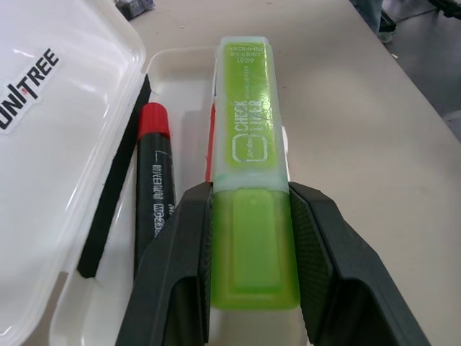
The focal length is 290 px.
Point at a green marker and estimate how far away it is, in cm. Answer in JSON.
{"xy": [253, 272], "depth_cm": 7.7}
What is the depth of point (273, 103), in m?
0.11
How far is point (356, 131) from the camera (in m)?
0.17
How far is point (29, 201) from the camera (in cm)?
10.4
